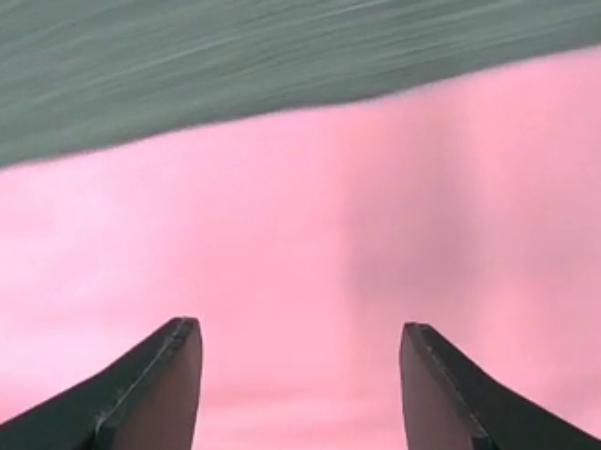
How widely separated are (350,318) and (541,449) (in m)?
0.170

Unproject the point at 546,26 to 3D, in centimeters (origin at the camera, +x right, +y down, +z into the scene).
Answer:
(7.7, -6.2, 22.7)

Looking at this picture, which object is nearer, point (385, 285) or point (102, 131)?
point (385, 285)

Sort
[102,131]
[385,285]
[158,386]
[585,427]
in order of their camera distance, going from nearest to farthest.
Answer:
[158,386] < [585,427] < [385,285] < [102,131]

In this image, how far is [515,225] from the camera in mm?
230

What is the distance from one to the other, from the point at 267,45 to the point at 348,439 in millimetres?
144

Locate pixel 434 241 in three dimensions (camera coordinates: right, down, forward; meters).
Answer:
(0.045, 0.006, 0.239)

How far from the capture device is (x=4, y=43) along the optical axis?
0.309 meters

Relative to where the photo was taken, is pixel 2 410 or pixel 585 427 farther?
pixel 2 410

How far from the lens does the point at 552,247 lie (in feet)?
0.740

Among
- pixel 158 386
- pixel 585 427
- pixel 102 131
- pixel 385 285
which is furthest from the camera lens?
pixel 102 131

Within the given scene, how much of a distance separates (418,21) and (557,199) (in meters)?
0.075

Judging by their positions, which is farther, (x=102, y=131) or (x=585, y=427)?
(x=102, y=131)

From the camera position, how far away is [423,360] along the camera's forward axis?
0.392 feet

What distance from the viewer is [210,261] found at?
0.270m

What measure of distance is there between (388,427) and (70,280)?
14.2cm

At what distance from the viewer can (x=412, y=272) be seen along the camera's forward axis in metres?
0.242

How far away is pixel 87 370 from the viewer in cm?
29.1

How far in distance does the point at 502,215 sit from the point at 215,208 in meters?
0.104

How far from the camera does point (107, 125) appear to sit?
0.947 feet

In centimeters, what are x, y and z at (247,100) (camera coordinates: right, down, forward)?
(-1.9, -4.5, 26.6)

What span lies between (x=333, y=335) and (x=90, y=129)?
129mm

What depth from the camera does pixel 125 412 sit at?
0.093m
